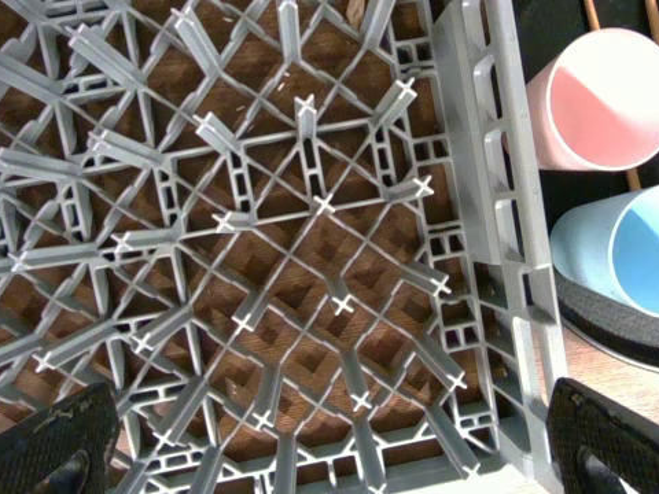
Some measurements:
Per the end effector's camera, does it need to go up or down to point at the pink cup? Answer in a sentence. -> Go up.
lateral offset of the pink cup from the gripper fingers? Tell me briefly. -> Best guess: 15.8 cm to the right.
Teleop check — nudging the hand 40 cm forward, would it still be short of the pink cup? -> nope
